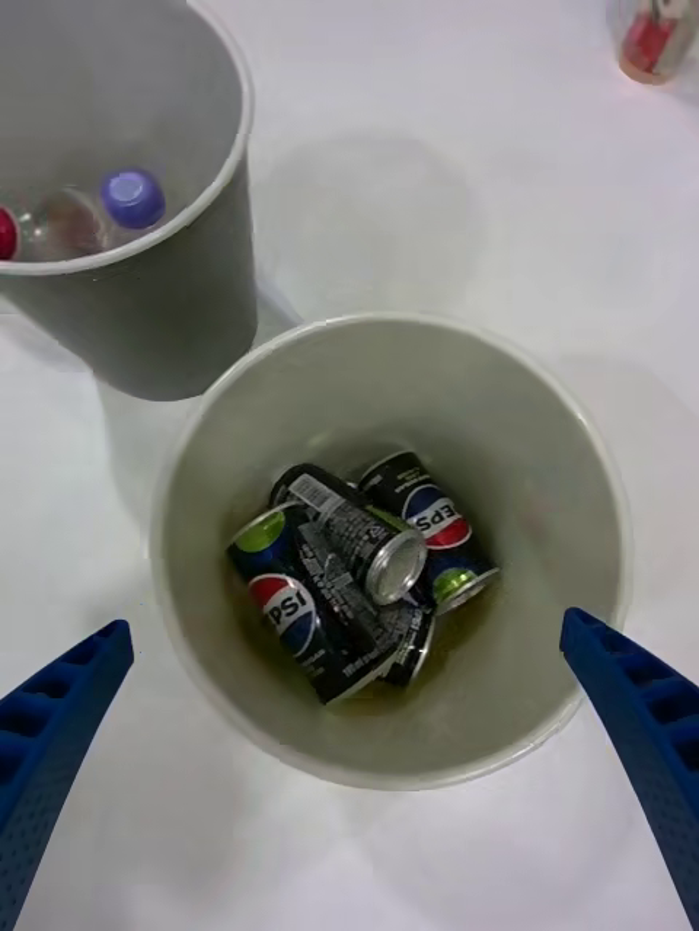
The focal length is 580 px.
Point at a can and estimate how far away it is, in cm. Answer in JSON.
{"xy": [385, 560], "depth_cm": 33.3}
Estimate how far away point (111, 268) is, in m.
0.291
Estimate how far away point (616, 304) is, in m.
0.547
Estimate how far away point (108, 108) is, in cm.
37.3
